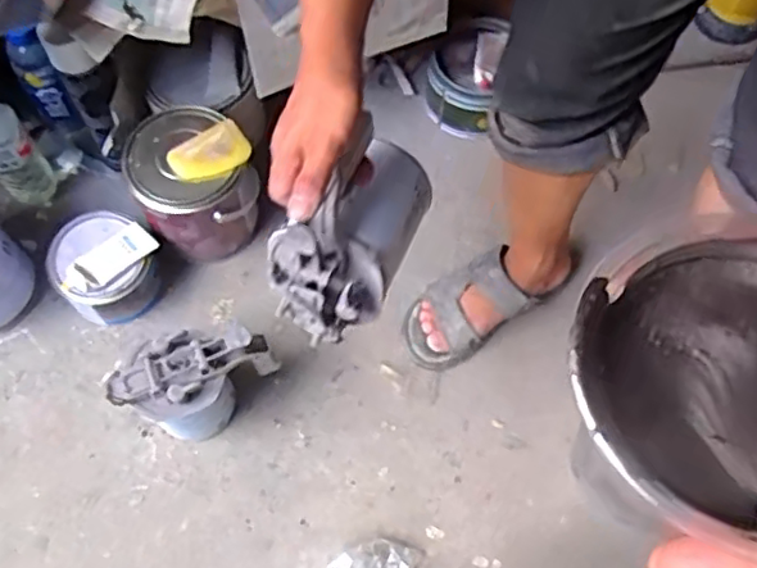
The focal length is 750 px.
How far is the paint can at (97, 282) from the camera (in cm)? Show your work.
Edge pixels: (45, 267), (158, 267)
Actual size ~ 15.7 cm
Size in pixels = 158 - 45 = 113 px
Distance = focal length * actual size / size in pixels = 750 * 15.7 / 113 = 104.2 cm
